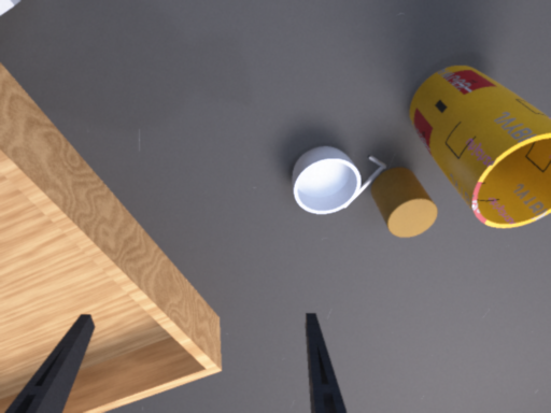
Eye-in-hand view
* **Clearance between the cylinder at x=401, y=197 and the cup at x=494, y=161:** 2.4 centimetres
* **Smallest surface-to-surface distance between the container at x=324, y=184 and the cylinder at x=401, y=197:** 1.9 centimetres
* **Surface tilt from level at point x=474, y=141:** 90 deg
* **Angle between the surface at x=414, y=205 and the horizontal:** 1 deg
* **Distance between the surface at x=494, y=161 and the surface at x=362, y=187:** 11.7 centimetres
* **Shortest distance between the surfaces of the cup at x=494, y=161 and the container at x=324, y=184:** 4.3 centimetres
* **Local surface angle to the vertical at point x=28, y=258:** 90 deg
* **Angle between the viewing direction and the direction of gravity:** 40 deg
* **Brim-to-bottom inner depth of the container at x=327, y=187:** 1.4 centimetres
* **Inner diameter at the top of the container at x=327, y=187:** 4.0 centimetres
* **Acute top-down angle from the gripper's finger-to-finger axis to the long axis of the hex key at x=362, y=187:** 53 deg
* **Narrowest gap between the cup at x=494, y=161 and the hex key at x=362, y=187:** 2.9 centimetres
